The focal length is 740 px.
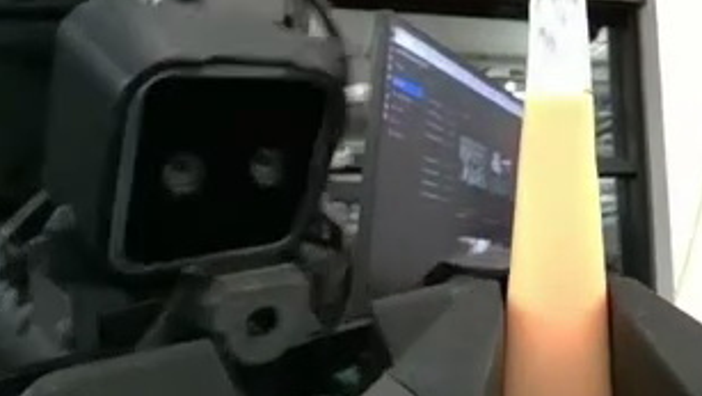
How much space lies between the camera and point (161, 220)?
16.2 cm

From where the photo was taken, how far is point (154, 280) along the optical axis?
0.169 m

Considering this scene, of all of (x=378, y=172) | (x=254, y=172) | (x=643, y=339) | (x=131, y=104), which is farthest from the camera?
(x=378, y=172)

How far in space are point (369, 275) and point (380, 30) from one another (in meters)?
0.264

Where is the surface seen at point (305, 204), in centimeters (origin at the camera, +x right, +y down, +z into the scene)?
(-1.0, 0.2, 18.1)

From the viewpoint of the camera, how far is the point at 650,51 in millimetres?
3221

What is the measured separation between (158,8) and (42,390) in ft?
0.264

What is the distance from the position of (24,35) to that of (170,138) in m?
0.067

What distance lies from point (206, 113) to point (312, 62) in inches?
1.02

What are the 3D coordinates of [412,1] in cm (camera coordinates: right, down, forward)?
(27.6, -86.4, 323.5)

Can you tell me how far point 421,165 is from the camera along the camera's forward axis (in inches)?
34.30

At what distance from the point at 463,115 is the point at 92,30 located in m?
0.837

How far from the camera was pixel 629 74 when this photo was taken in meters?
3.331

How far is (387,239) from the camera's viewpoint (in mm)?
806

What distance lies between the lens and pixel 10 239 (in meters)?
0.211

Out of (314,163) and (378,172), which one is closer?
(314,163)

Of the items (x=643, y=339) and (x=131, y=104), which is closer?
(x=643, y=339)

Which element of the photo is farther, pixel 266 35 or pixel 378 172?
pixel 378 172

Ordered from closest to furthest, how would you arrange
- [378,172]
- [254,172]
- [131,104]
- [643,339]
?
[643,339], [131,104], [254,172], [378,172]

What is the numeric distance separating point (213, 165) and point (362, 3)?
3239 millimetres

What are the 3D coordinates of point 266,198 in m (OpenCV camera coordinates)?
(-0.018, 0.000, 0.174)

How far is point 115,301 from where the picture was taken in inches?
6.68

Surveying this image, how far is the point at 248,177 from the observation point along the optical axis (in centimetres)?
16.9
